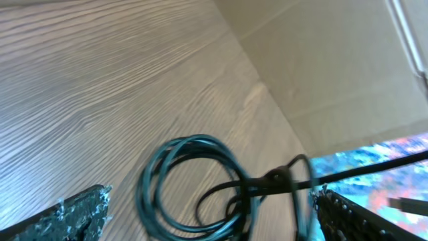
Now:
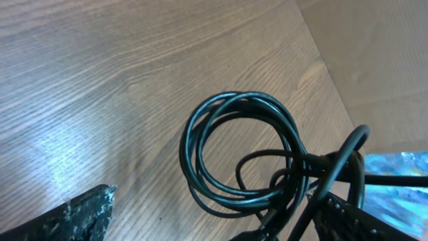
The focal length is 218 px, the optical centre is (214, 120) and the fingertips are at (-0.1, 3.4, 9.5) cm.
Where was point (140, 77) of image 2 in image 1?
[95, 115]
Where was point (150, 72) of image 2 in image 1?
[104, 109]
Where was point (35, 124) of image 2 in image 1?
out of view
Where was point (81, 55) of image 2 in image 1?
[32, 100]
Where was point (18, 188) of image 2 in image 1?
out of view
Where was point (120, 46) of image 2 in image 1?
[72, 88]
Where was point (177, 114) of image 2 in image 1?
[134, 146]
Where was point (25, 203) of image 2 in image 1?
out of view
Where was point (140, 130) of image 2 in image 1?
[99, 166]
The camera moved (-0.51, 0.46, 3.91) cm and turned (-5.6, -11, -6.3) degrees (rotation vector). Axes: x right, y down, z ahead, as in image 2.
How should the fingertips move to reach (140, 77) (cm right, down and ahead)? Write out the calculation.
Match in image 1: (95, 115)
Lens distortion: small
Without the rotation = (95, 115) rotated by (5.6, 11, 6.3) degrees = (146, 85)
Shift in y = 85 - 77 = 8 px, too small to triangulate
Depth: about 29.6 cm
Right of the camera = (x - centre x) * depth / focal length = (140 - 214) * 29.6 / 218 = -10.0 cm
Down from the camera = (y - centre y) * depth / focal length = (77 - 120) * 29.6 / 218 = -5.8 cm
Offset = (right, down, depth) - fingertips = (-10.0, -5.8, 29.6) - (-0.1, 3.4, 9.5) = (-9.9, -9.2, 20.1) cm
Between the fingers? no
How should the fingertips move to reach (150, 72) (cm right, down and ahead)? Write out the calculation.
Match in image 1: (104, 109)
Lens distortion: small
Without the rotation = (104, 109) rotated by (5.6, 11, 6.3) degrees = (154, 80)
Shift in y = 80 - 72 = 8 px, too small to triangulate
Depth: about 30.7 cm
Right of the camera = (x - centre x) * depth / focal length = (150 - 214) * 30.7 / 218 = -9.0 cm
Down from the camera = (y - centre y) * depth / focal length = (72 - 120) * 30.7 / 218 = -6.8 cm
Offset = (right, down, depth) - fingertips = (-9.0, -6.8, 30.7) - (-0.1, 3.4, 9.5) = (-8.9, -10.2, 21.2) cm
Between the fingers? no
